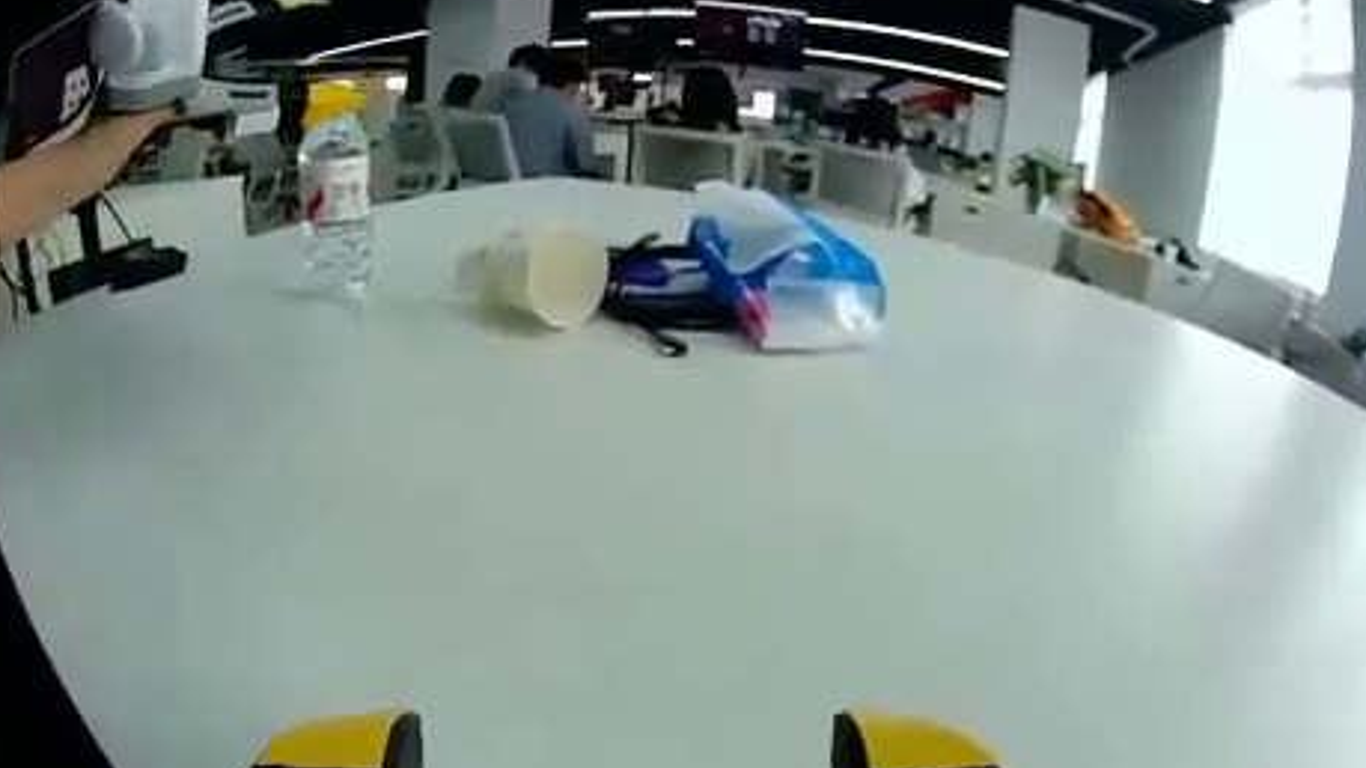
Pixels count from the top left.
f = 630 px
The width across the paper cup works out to 61 millimeters.
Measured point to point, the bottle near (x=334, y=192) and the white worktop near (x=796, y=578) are 440 millimeters apart.
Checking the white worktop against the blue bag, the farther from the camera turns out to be the blue bag.
